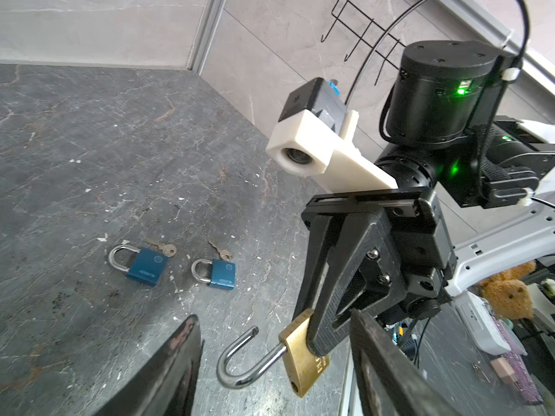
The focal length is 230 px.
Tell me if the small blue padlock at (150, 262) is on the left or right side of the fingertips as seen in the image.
Left.
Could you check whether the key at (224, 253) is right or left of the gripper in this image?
Left.
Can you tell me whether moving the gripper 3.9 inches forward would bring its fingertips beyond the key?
No.
